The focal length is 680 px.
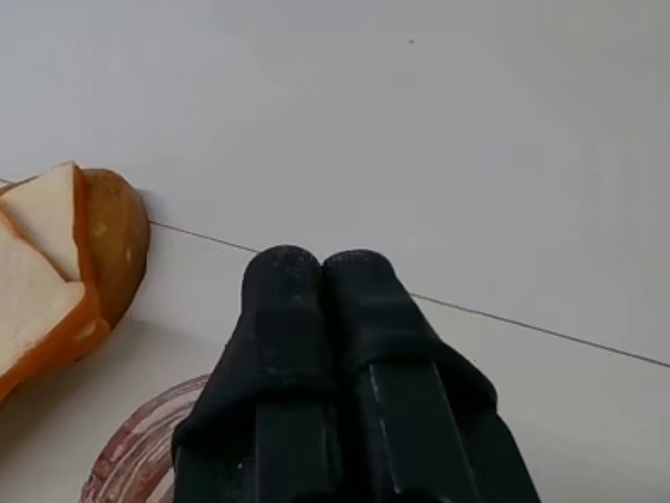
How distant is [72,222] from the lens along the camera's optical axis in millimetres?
274

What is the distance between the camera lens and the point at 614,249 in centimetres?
23.6

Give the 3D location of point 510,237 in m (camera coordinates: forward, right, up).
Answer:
(0.251, 0.062, 0.005)

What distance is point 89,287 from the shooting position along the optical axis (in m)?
0.238

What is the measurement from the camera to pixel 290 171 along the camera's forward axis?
30.7 cm

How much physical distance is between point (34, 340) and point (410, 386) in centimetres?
19.9

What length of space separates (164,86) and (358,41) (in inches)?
4.67

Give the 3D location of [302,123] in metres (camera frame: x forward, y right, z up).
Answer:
(0.328, -0.016, 0.063)

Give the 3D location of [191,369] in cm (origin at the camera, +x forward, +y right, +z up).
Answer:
(24.7, -5.3, -4.4)

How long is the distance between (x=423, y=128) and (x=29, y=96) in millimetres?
287

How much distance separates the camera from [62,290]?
23.7 cm

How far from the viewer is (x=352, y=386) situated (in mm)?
69

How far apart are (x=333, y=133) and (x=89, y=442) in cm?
17.2

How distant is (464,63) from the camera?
324 millimetres

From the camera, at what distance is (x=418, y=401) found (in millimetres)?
65

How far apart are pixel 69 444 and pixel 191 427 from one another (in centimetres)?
19.9

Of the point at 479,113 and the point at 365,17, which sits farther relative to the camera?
the point at 365,17

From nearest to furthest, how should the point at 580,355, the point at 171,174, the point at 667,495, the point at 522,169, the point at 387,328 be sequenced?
the point at 387,328, the point at 667,495, the point at 580,355, the point at 522,169, the point at 171,174

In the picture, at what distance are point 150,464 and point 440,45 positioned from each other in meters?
0.268

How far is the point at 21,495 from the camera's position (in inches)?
9.01

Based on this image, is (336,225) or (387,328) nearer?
(387,328)

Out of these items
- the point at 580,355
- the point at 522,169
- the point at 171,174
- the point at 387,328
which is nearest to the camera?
the point at 387,328

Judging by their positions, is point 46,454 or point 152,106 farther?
point 152,106
